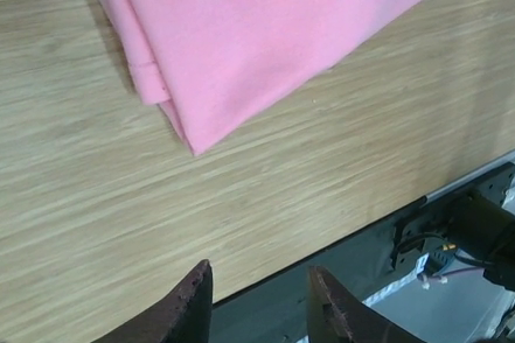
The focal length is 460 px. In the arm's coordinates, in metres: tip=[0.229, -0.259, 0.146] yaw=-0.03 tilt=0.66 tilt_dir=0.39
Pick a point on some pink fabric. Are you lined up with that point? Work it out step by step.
Pink fabric: pixel (228, 18)
Spot straight below the gripper: (112, 124)
Offset right in the image ≈ 0.064 m
Offset up in the image ≈ 0.048 m
Image right, in the arm's axes = (cos(yaw), sin(yaw)) = (cos(-0.03), sin(-0.03)) = (1.000, -0.030)
Image up, in the arm's axes = (-sin(yaw), cos(yaw)) = (0.030, 1.000)
Move = offset right × image right + offset up × image up = 0.064 × (1.000, -0.030) + 0.048 × (0.030, 1.000) = (0.065, 0.046) m
New position = tip + move = (0.229, -0.259) + (0.065, 0.046) = (0.294, -0.213) m
Length of the move = √(0.065² + 0.046²) = 0.080 m
Lined up (within 0.02 m)? 0.080 ≥ 0.02, so no
